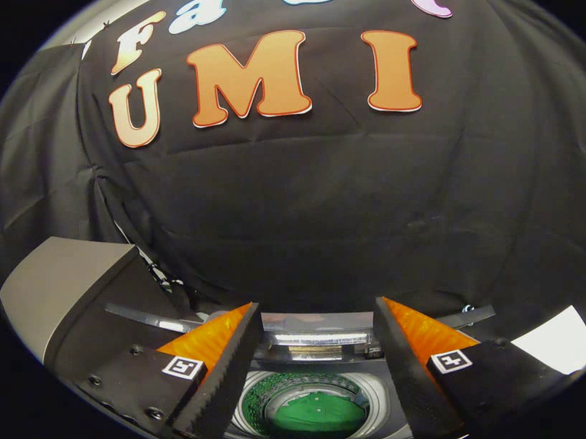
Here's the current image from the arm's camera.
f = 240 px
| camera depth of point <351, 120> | 61.6 centimetres |
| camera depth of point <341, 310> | 103.7 centimetres |
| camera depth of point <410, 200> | 71.1 centimetres |
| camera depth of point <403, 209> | 73.1 centimetres |
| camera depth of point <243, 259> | 97.4 centimetres |
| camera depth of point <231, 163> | 75.1 centimetres |
